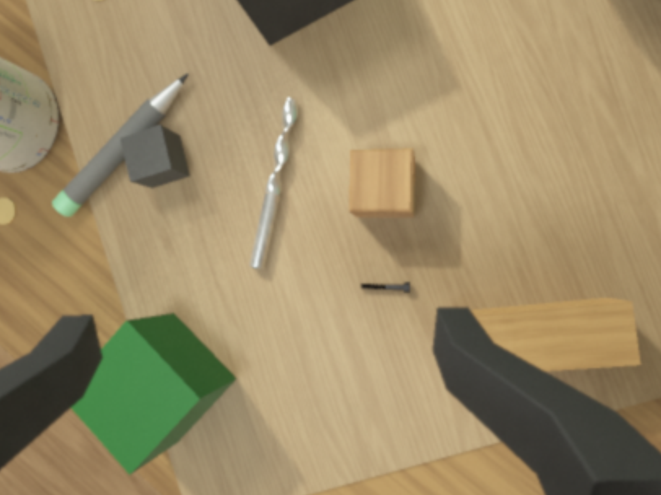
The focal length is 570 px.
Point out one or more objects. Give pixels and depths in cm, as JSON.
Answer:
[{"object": "bolt", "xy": [386, 287], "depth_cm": 35.0}, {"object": "block", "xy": [383, 183], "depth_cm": 32.2}, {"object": "marker", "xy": [114, 150], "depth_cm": 37.5}]

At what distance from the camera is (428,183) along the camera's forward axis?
0.353 metres

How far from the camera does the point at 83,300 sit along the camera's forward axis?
1.287ft

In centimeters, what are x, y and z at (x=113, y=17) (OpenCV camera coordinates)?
(-15.3, -16.2, 39.6)

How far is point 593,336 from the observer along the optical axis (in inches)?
11.54

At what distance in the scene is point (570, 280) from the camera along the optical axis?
337mm

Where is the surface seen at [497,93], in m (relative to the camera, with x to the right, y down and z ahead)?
(0.100, -0.092, 0.349)

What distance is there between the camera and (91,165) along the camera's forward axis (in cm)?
37.7

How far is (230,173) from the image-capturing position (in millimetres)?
376

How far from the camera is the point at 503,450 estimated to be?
0.340 metres

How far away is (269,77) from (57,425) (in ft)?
4.283

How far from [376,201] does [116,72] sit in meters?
0.213

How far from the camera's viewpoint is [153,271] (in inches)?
15.06

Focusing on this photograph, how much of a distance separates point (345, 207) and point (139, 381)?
0.163 metres

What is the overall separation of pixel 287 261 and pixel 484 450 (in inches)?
6.55

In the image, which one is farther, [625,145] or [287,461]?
[287,461]

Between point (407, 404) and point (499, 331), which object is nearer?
point (499, 331)

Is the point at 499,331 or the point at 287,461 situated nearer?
the point at 499,331
